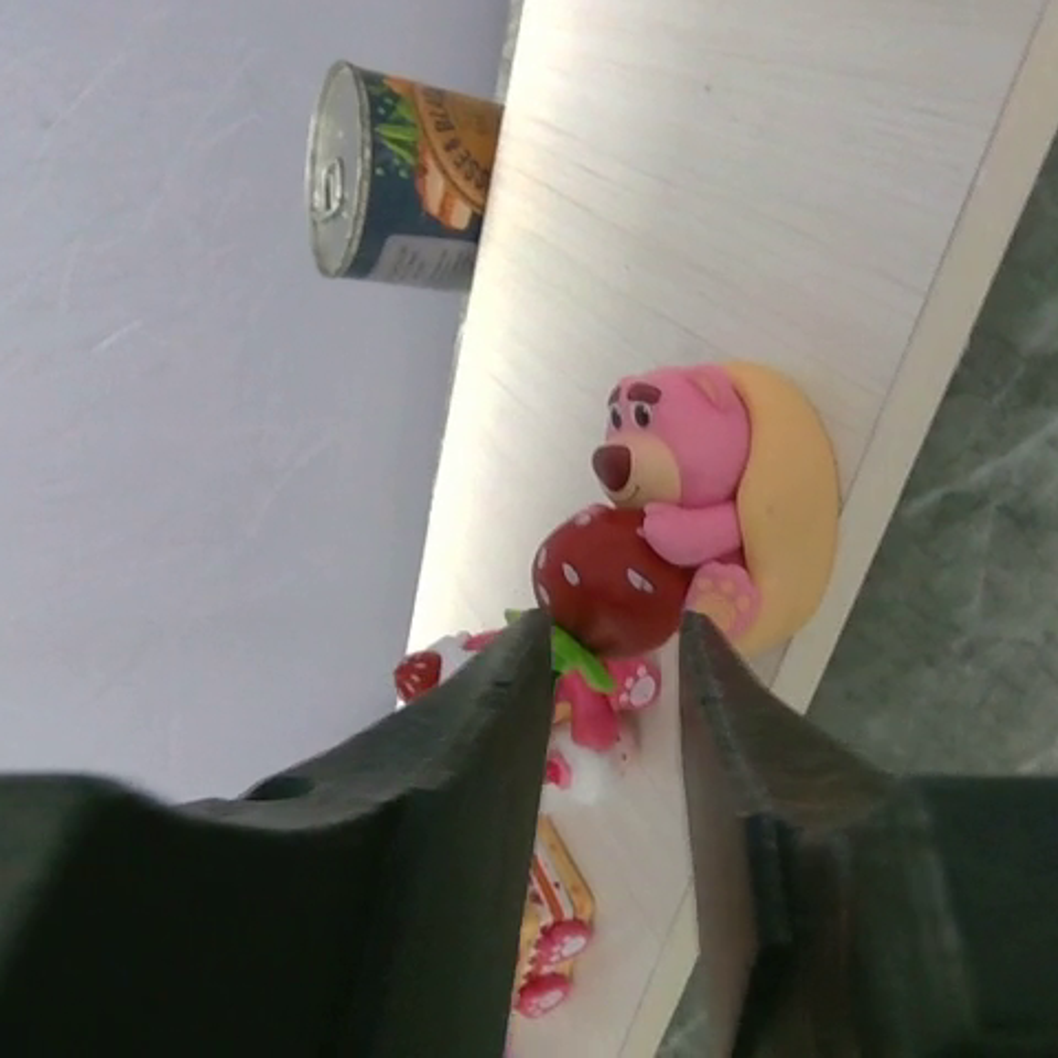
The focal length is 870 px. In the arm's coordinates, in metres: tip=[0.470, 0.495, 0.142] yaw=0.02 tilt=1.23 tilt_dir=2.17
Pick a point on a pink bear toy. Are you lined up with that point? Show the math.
Pink bear toy: at (682, 474)
Going straight down, the gripper lands at: (1019, 608)
Error right in the picture ≈ -0.007 m
Error up in the picture ≈ 0.028 m
Picture right, in the arm's axes = (cos(yaw), sin(yaw)) = (cos(0.02), sin(0.02)) = (1.000, 0.020)
Picture up, in the arm's axes = (-sin(yaw), cos(yaw)) = (-0.020, 1.000)
Move = error right × picture right + error up × picture up = -0.007 × (1.000, 0.020) + 0.028 × (-0.020, 1.000) = (-0.008, 0.028) m
Target = tip + move = (0.470, 0.495) + (-0.008, 0.028) = (0.462, 0.523) m
Distance to move = √((-0.008)² + 0.028²) = 0.029 m
Lined up (within 0.02 m)? 0.029 ≥ 0.02, so no
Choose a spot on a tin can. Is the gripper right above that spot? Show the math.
Tin can: at (404, 177)
Going straight down, the gripper lands at: (1019, 608)
Error right in the picture ≈ -0.159 m
Error up in the picture ≈ 0.141 m
Picture right, in the arm's axes = (cos(yaw), sin(yaw)) = (cos(0.02), sin(0.02)) = (1.000, 0.020)
Picture up, in the arm's axes = (-sin(yaw), cos(yaw)) = (-0.020, 1.000)
Move = error right × picture right + error up × picture up = -0.159 × (1.000, 0.020) + 0.141 × (-0.020, 1.000) = (-0.162, 0.138) m
Target = tip + move = (0.470, 0.495) + (-0.162, 0.138) = (0.308, 0.633) m
Distance to move = √((-0.162)² + 0.138²) = 0.213 m
Lined up (within 0.02 m)? 0.213 ≥ 0.02, so no
